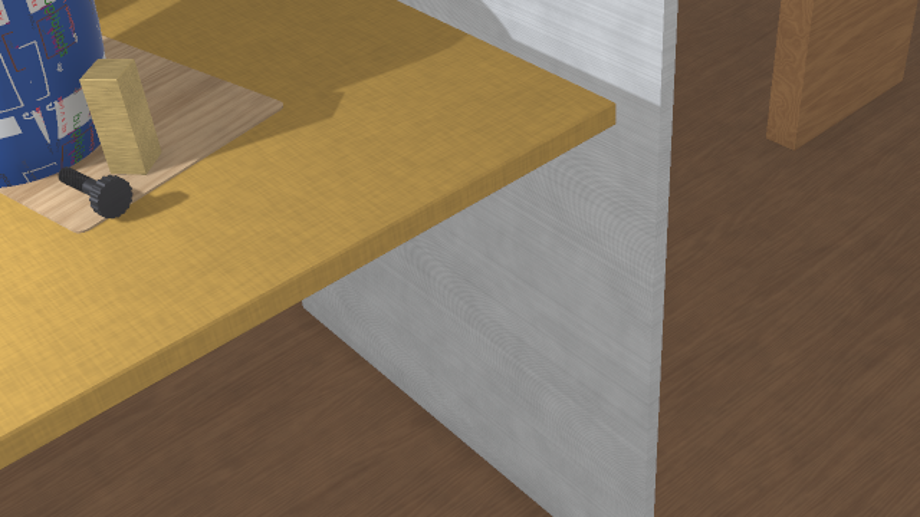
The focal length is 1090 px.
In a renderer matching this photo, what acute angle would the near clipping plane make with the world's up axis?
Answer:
38 deg.
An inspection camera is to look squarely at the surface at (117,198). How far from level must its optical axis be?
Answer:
0 deg.
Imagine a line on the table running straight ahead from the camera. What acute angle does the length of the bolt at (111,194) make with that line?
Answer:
49 deg.
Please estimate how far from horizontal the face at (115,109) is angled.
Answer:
90 deg.
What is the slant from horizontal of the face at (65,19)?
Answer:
88 deg.
